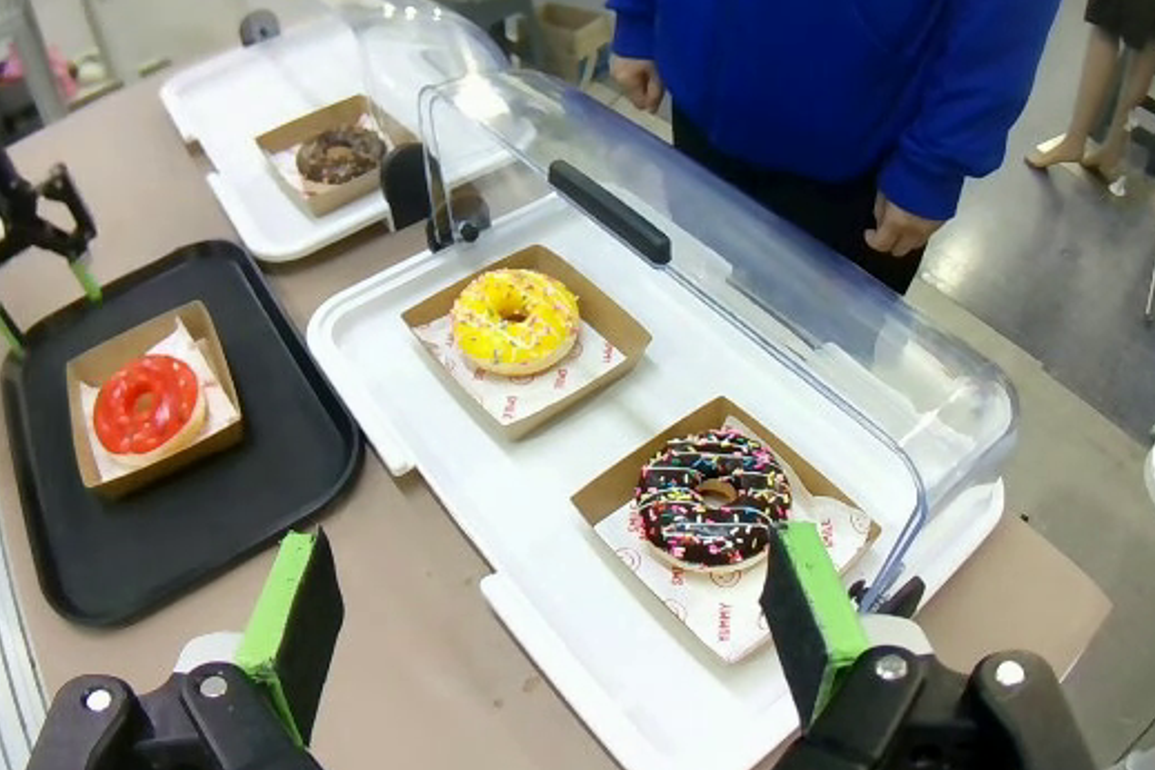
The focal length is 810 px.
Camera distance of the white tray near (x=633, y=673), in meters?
roughly 0.421 m
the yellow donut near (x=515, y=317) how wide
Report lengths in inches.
roughly 3.6 in
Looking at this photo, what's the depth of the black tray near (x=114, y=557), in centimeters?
roughly 46.8 cm
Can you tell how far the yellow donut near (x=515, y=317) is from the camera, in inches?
roughly 23.5 in
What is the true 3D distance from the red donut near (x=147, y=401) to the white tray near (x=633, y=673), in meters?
roughly 0.400 m
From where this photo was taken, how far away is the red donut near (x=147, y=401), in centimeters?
roughly 53.6 cm
